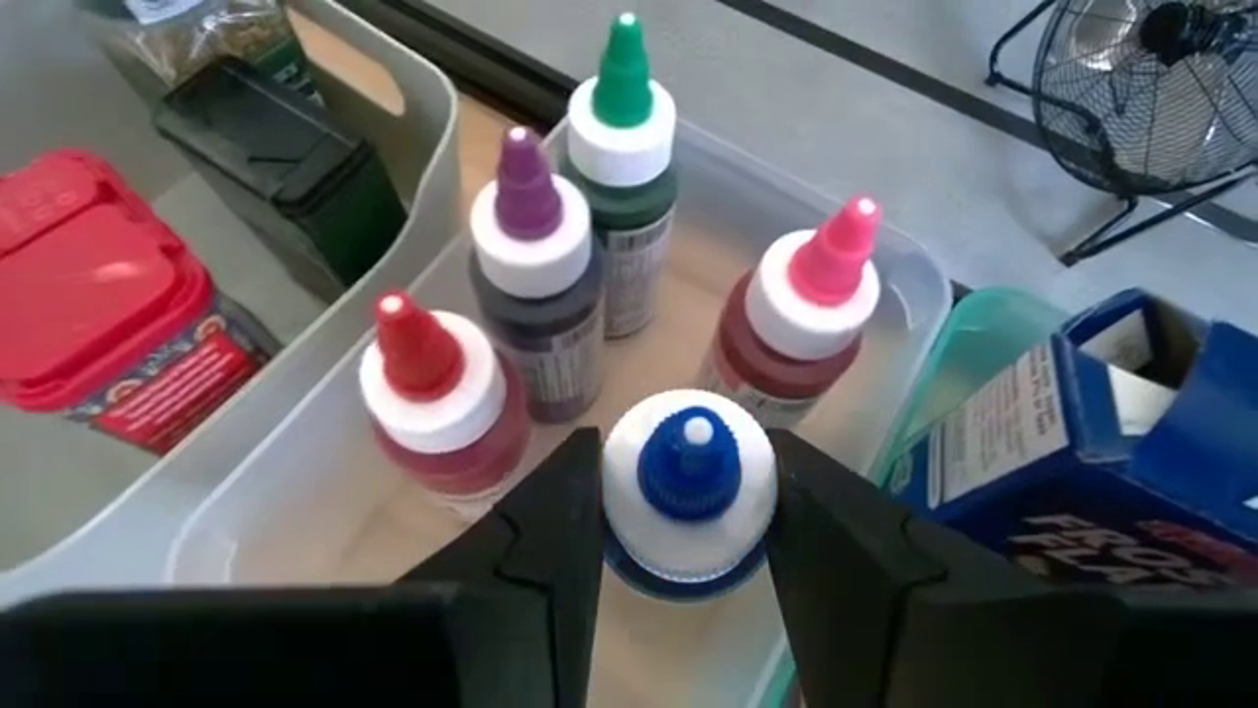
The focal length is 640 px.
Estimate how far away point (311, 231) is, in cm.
16.6
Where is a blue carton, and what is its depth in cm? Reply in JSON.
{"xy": [1086, 469], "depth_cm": 10.1}
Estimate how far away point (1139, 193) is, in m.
1.213
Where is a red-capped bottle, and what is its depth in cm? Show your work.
Pixel: (800, 303)
Edge pixels: (751, 271), (859, 338)
Apparent span = sqrt((859 - 751)**2 + (338 - 271)**2) = 127 px
True span ~ 2.8 cm
Distance = focal length * true span / apparent span = 640 * 2.8 / 127 = 14.1 cm
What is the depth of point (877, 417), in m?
0.171
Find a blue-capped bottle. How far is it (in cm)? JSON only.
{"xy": [688, 451], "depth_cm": 8.6}
